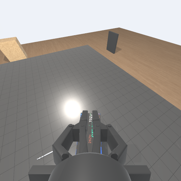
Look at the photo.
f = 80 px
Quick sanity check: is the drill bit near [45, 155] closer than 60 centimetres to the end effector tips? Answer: Yes.
